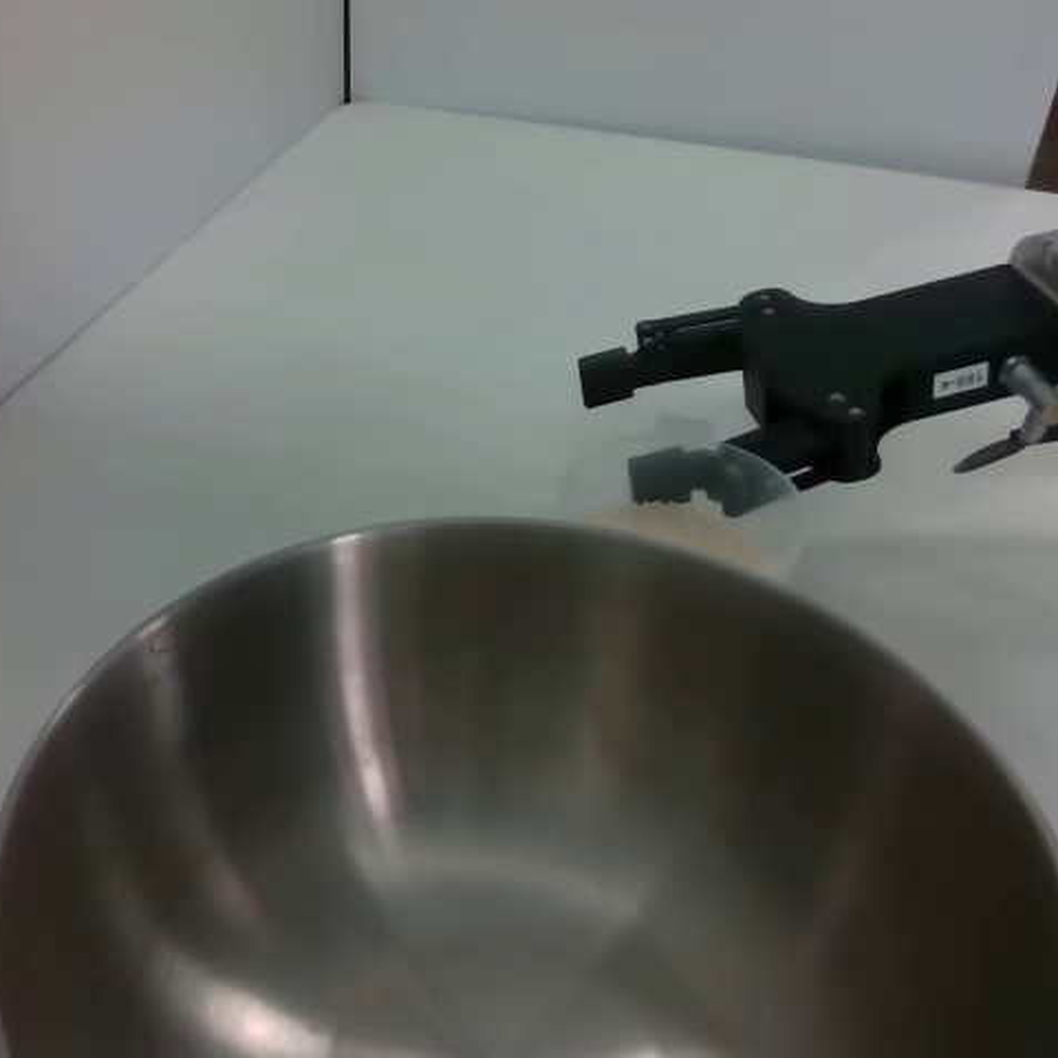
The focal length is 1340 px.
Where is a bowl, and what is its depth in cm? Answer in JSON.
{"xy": [532, 818], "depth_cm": 39.2}
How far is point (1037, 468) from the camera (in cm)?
53.4
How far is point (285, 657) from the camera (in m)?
0.37
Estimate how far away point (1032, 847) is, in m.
0.30
